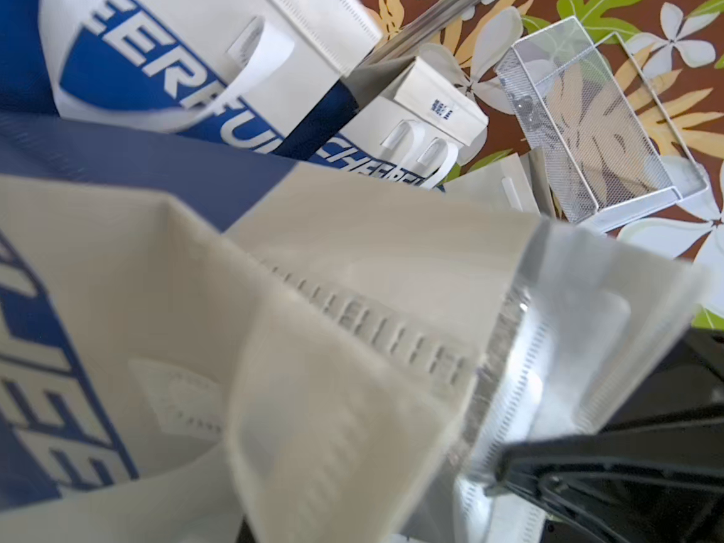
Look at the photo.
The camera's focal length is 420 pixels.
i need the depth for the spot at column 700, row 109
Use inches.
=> Approximately 26.3in.
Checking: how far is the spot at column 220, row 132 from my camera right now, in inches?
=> Looks like 10.5in.
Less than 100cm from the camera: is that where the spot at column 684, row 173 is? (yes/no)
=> yes
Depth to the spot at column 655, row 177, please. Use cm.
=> Around 69.1cm.
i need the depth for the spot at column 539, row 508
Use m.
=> It's roughly 0.168m from the lens.
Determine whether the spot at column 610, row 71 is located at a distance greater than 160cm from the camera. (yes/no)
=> no
